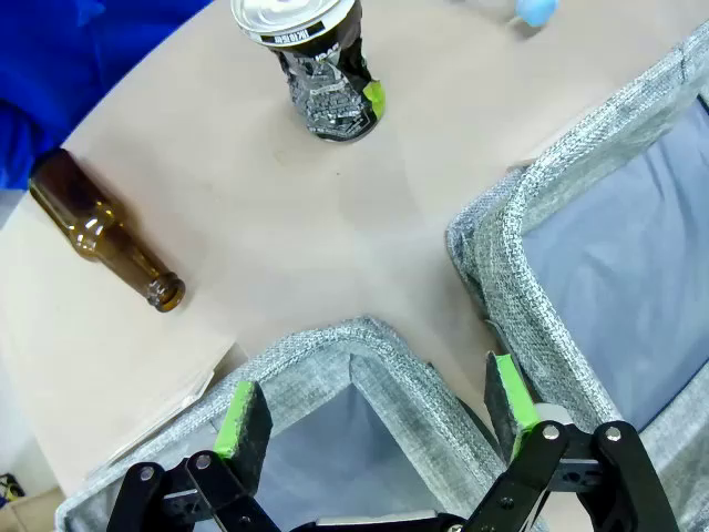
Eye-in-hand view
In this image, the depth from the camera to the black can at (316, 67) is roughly 17.4cm.
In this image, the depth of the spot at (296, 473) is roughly 24.2cm.
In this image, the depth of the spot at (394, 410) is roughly 23.3cm.
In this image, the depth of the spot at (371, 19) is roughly 26.9cm.
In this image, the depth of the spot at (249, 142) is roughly 27.3cm.
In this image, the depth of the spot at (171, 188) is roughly 28.0cm.
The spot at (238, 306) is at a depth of 26.2cm.
